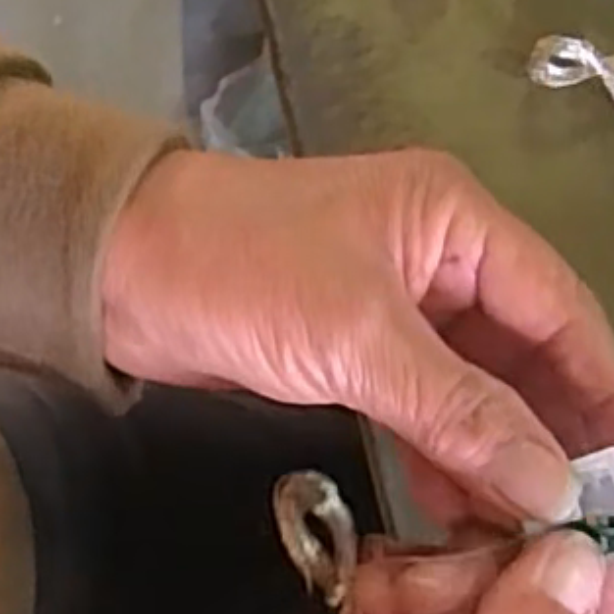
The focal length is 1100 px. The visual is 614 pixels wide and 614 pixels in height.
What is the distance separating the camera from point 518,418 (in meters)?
0.24

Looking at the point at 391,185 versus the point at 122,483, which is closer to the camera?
the point at 391,185

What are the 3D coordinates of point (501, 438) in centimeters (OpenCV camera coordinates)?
(4.1, 2.7, 23.6)

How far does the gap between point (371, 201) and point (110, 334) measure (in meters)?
0.07

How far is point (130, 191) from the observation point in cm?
23.7

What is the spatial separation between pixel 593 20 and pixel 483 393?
0.702 ft

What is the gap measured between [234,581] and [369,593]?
9.77 inches

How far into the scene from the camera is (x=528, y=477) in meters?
0.23

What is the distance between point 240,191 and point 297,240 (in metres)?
0.02

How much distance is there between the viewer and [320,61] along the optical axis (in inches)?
15.15

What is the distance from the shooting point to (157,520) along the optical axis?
1.585ft

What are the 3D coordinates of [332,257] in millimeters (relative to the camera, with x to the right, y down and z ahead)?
(5, -11, 236)

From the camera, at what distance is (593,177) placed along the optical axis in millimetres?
375

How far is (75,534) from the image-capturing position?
47.8 cm

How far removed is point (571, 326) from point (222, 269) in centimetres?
7.8

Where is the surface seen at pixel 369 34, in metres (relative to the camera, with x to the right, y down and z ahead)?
(0.023, -0.098, 0.387)

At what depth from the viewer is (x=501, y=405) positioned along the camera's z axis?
23.8cm

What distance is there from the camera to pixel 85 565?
1.562 ft

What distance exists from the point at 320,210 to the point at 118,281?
1.86 inches

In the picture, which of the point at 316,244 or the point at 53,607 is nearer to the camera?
the point at 316,244
